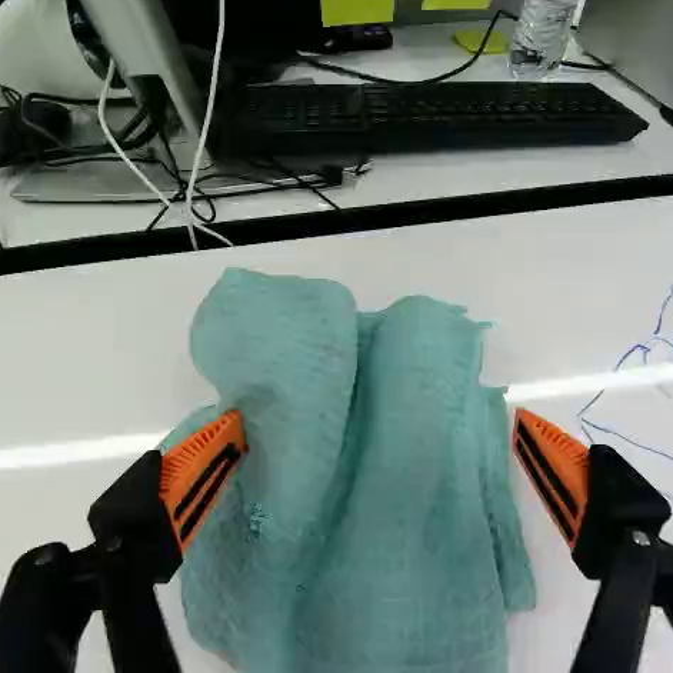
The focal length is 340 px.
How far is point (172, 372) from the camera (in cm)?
22.7
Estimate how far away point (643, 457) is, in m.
0.20
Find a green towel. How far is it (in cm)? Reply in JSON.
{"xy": [359, 545], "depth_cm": 15.4}
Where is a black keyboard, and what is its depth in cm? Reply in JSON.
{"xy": [276, 119], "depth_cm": 32.8}
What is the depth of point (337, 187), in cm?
32.6
